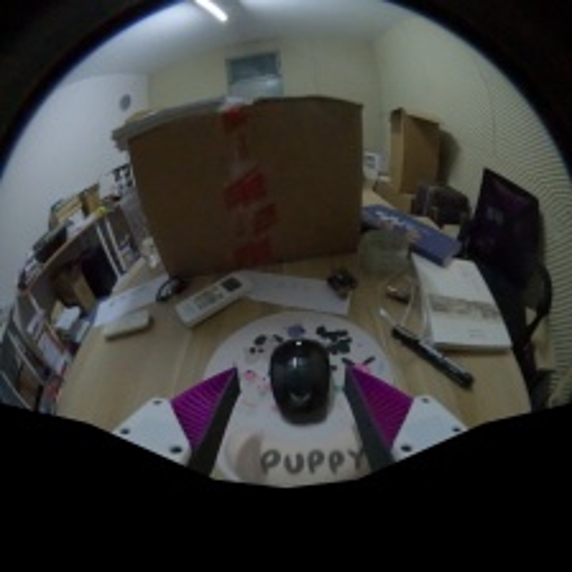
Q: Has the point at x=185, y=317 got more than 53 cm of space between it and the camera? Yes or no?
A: No
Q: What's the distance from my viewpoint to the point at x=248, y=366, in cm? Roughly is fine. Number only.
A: 27
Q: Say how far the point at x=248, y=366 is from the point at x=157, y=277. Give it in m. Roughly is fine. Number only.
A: 0.35
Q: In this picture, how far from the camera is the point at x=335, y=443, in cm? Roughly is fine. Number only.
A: 17
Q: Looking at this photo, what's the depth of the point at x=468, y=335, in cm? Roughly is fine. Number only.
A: 23
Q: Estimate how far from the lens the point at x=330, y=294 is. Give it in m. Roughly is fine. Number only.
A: 0.37
